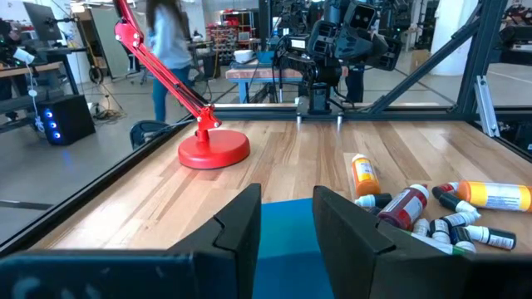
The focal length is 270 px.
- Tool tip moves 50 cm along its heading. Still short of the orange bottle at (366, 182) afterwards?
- Nope
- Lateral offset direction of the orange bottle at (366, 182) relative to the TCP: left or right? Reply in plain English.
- Should be right.
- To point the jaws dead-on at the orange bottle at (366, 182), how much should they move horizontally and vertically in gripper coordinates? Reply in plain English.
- Go 12.7 cm to the right and 11.2 cm down.
